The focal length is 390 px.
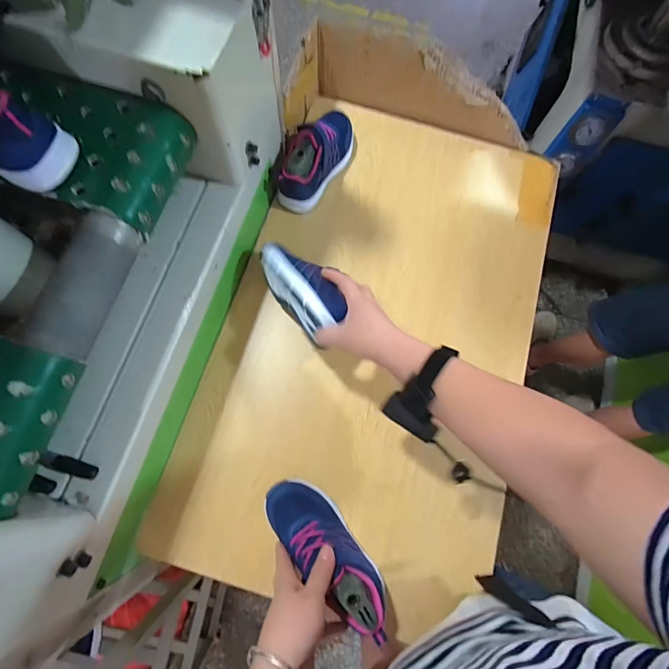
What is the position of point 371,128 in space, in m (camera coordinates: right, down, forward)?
(0.069, -0.381, 0.714)

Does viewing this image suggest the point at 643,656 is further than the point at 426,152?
No

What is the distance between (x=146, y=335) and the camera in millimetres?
467

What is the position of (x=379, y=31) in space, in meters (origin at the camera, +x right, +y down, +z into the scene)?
(0.073, -0.493, 0.626)

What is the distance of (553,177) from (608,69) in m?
0.38

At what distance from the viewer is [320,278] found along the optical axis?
536 millimetres

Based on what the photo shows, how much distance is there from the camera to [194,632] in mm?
833

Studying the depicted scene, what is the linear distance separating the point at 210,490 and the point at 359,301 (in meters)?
0.34

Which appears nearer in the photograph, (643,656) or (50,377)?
(643,656)

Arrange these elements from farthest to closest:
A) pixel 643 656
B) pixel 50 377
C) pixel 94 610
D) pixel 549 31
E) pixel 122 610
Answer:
pixel 549 31 > pixel 122 610 > pixel 94 610 > pixel 50 377 > pixel 643 656

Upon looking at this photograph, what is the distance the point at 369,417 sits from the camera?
1.867ft

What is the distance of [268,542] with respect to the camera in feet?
1.74

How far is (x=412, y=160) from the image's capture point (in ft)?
2.33

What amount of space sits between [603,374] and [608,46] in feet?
3.21

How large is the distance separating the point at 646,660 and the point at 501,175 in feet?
2.35

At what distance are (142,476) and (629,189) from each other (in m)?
1.71

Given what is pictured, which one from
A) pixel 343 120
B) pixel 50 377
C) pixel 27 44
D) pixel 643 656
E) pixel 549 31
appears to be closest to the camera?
pixel 643 656

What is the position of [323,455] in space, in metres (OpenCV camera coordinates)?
(-0.016, 0.176, 0.559)

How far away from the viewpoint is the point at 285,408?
0.58 meters

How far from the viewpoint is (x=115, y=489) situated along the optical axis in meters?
0.42

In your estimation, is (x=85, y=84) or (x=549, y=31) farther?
(x=549, y=31)

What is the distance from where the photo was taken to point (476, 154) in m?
0.73

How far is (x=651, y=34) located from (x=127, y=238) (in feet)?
3.93
